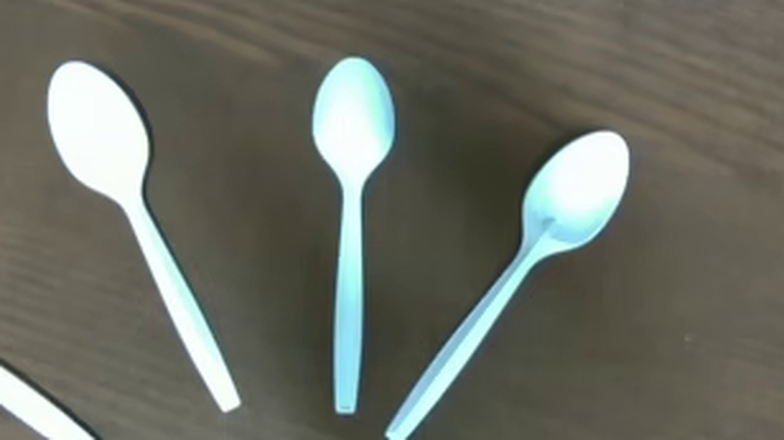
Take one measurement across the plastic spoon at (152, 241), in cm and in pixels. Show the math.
True size ≈ 16.9 cm
Edges: (64, 64), (235, 406)
Size in pixels = √((235 − 64)² + (406 − 64)²) = 382 px
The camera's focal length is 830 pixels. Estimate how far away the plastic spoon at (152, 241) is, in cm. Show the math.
Distance from the camera = focal length × true size / size in pixels = 830 × 16.9 / 382 = 36.7 cm
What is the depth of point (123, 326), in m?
0.349
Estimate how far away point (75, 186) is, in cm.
36.4
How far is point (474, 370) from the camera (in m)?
0.354
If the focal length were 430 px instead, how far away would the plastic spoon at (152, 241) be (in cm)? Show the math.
Distance from the camera = focal length × true size / size in pixels = 430 × 16.9 / 382 = 19.0 cm
